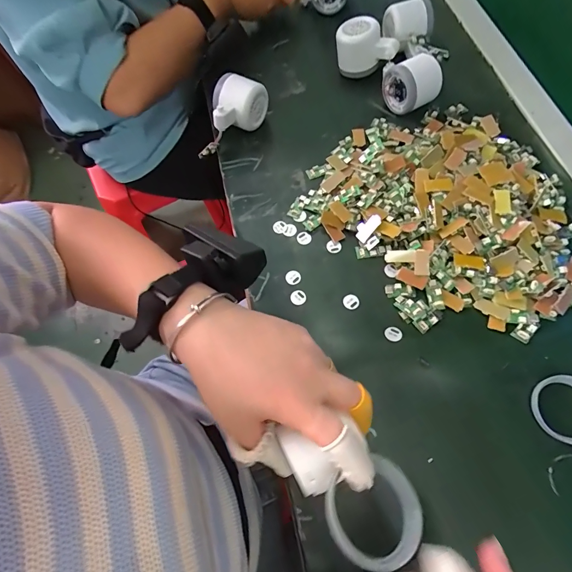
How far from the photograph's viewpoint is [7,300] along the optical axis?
0.242 m

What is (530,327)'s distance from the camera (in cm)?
35.1

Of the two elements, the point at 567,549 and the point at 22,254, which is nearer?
the point at 22,254

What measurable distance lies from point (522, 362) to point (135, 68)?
57.3 cm

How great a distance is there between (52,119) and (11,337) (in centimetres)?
66.0

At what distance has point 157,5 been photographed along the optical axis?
1.983ft

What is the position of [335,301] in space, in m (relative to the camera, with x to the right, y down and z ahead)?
(0.054, 0.017, 0.382)

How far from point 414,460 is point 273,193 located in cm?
33.1

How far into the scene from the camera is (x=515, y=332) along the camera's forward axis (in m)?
0.350

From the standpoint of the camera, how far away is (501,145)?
1.463ft

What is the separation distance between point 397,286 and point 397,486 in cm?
21.0

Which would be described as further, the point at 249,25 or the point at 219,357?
the point at 249,25

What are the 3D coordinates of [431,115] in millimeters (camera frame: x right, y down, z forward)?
(199, -234, 481)

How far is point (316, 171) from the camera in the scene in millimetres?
451

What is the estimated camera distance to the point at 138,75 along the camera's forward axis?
18.50 inches

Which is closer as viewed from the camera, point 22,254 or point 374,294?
point 22,254

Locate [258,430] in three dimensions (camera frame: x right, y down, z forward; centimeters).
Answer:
(-1.9, 10.0, 24.3)

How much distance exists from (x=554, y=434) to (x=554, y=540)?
0.276 feet

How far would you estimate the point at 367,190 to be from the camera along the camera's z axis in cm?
41.9

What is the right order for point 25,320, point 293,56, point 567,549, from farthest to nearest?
point 293,56 > point 567,549 > point 25,320

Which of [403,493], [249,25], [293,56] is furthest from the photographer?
[249,25]

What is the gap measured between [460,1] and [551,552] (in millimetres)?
791

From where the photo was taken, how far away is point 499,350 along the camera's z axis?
0.347 metres
